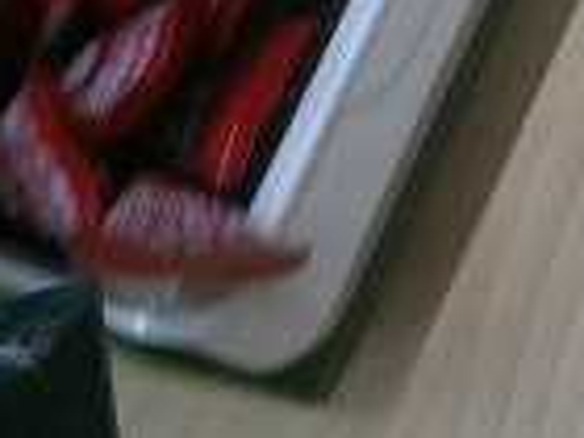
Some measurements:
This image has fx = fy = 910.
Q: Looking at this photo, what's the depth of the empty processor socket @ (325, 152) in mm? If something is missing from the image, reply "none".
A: none
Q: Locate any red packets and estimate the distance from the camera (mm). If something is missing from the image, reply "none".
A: (189, 43), 158 millimetres
